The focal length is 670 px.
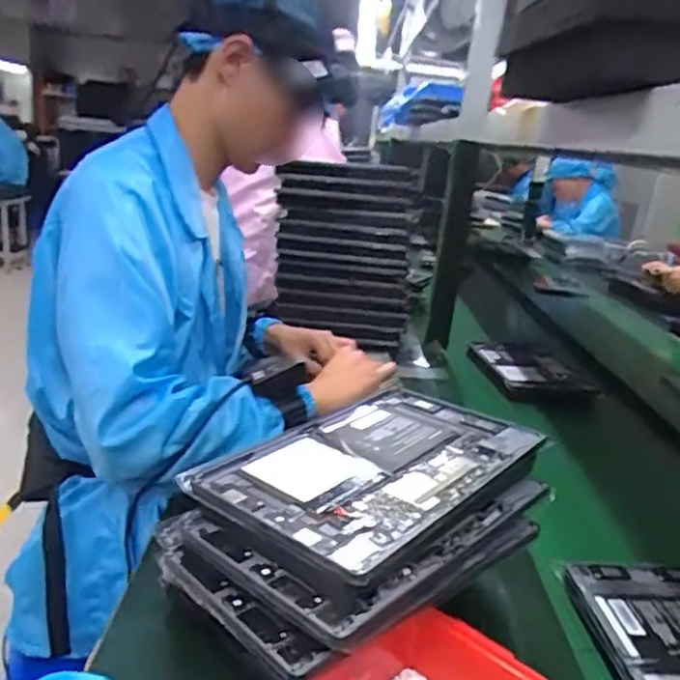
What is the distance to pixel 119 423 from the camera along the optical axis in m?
0.688

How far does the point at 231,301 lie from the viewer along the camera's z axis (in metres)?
1.027

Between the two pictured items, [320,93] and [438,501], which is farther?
[320,93]

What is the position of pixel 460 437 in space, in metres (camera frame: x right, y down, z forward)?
(0.105, 0.085, 0.580)

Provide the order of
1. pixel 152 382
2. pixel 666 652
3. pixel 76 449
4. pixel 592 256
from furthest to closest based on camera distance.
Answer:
1. pixel 592 256
2. pixel 76 449
3. pixel 152 382
4. pixel 666 652

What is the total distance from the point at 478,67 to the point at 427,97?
132.5 cm

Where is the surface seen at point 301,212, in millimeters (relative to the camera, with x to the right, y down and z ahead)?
(-73, -243, 1274)

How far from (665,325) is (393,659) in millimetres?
1488

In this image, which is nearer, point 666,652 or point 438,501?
point 438,501

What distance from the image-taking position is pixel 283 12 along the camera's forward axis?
0.796 m

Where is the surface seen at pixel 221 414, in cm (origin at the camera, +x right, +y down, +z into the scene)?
(-13.0, 8.2, 73.3)

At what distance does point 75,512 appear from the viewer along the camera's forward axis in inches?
32.77

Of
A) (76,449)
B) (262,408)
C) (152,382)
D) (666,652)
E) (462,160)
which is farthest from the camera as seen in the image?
(462,160)

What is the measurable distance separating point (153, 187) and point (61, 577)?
0.505m

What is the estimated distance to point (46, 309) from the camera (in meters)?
0.811

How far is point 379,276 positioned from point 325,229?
0.141m

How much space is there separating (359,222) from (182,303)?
0.602 meters

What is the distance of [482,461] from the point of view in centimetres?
53.4

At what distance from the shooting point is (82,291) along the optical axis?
0.746 metres

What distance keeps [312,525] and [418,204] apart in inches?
39.04

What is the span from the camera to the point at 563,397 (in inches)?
43.74

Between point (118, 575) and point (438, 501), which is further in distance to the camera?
point (118, 575)

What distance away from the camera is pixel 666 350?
171.5 centimetres
